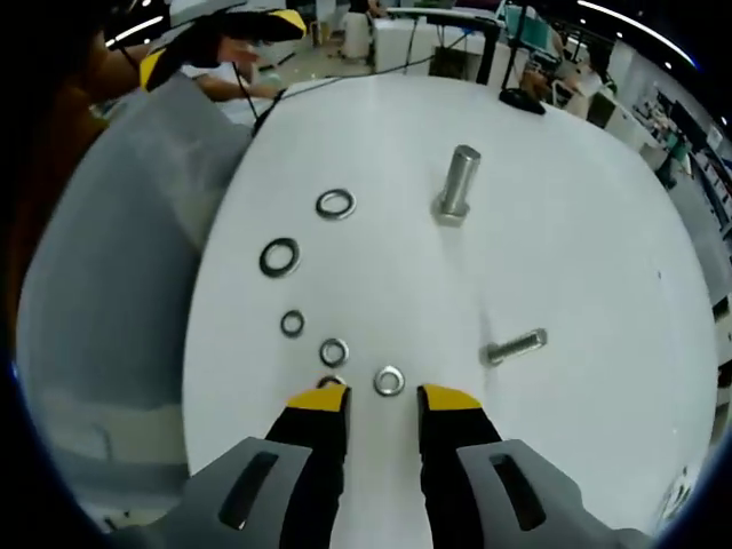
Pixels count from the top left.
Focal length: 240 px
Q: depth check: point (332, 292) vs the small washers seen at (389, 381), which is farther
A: point (332, 292)
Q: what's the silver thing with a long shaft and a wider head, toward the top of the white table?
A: a metal bolt
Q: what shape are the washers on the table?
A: they're round rings with a hole in the middle.
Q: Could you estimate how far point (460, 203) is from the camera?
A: ~6.8 inches
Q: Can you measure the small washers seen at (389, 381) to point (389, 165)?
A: ~7.6 inches
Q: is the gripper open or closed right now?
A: the gripper is open.
